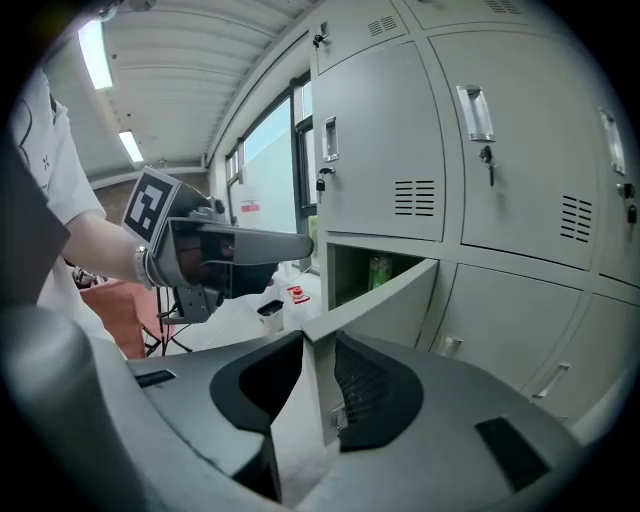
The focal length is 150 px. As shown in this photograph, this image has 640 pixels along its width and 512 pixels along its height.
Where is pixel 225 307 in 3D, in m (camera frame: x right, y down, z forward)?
(-1.158, 0.634, 1.615)

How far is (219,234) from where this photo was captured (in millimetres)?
112

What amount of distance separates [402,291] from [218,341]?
1.601 m

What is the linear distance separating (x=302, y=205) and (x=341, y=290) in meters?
1.170

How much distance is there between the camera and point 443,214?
0.644 ft

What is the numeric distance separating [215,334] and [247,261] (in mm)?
1631

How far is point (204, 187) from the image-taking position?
3.274 metres

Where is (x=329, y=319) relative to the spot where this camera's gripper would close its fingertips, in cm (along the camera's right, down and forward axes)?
(1.4, -0.3, 0.6)

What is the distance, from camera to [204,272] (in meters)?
0.128

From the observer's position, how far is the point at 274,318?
1204 mm

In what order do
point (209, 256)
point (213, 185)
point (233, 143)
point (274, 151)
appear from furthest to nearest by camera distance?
1. point (213, 185)
2. point (233, 143)
3. point (274, 151)
4. point (209, 256)

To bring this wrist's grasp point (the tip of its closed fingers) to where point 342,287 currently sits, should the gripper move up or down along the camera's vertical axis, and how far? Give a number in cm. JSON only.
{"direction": "down", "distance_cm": 5.0}

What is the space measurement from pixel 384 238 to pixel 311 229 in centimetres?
133.0

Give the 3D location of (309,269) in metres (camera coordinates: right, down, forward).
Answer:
(-0.121, 0.155, 1.676)

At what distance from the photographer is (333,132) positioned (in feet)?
0.942

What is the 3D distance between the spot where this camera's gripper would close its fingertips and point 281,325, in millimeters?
1297

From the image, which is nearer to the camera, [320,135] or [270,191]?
[320,135]

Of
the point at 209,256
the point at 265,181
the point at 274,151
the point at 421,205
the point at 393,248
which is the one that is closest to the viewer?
the point at 209,256

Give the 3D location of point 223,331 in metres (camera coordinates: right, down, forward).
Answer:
(-0.954, 0.748, 1.248)

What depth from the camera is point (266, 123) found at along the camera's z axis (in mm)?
1644

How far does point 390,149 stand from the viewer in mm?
223

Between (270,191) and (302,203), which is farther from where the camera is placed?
(270,191)

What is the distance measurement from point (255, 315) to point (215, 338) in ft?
1.521

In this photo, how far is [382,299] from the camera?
12.8 cm

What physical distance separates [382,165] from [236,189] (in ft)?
4.489

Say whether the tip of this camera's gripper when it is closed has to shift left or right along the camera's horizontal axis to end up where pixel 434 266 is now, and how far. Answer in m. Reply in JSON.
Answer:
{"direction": "right", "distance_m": 0.190}
